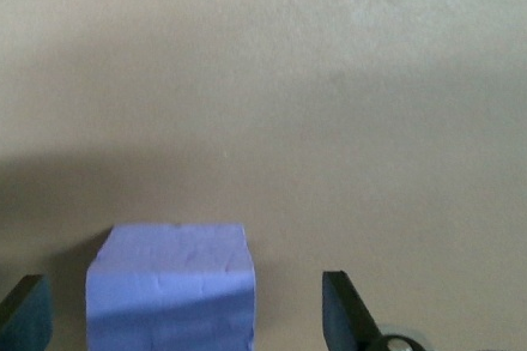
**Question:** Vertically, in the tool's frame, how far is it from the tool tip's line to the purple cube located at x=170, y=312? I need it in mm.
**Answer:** 9 mm down.

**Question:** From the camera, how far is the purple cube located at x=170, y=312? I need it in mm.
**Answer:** 158 mm.

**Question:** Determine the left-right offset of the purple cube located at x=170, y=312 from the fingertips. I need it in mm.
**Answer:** 6 mm left.

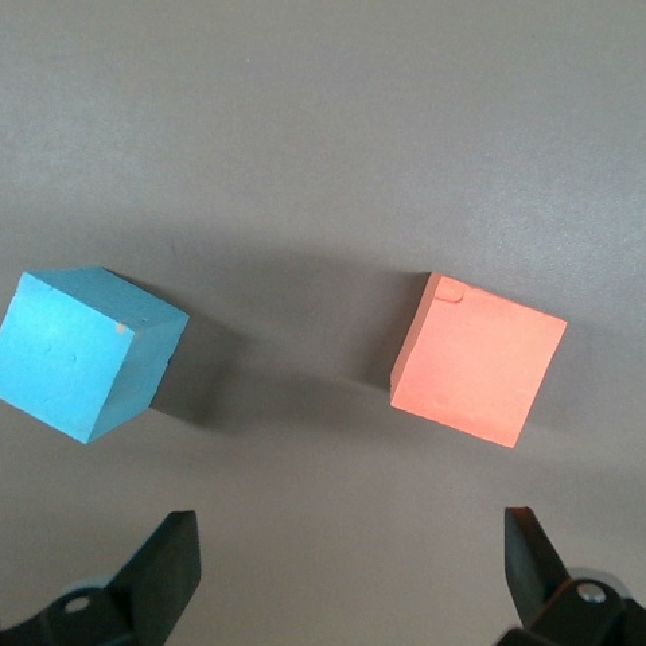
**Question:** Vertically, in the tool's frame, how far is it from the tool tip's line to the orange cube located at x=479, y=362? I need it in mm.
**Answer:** 36 mm up.

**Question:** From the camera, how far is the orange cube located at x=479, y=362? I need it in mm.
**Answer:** 227 mm.

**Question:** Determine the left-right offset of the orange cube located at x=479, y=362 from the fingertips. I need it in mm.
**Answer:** 52 mm right.

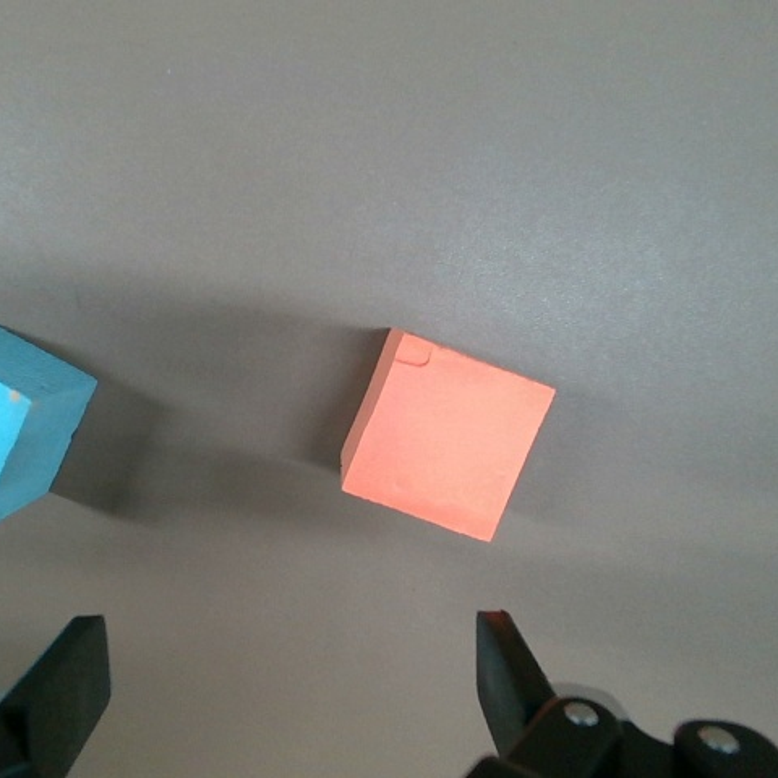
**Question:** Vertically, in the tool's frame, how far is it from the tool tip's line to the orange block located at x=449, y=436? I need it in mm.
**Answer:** 36 mm up.

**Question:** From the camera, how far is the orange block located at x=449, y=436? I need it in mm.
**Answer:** 226 mm.

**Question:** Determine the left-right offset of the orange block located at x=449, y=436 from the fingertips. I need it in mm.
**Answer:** 53 mm right.

